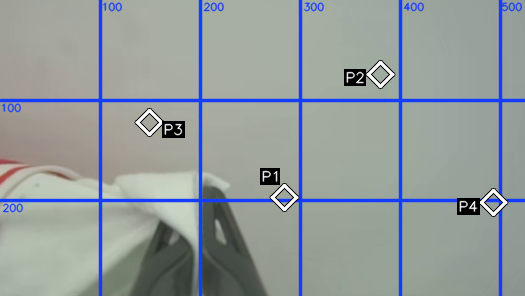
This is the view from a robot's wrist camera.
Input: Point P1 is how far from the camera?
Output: 30.9 cm.
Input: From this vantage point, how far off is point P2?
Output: 26.4 cm.
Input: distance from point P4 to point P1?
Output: 16.4 cm.
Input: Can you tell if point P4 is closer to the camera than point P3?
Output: No.
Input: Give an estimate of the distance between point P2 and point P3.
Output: 16.7 cm.
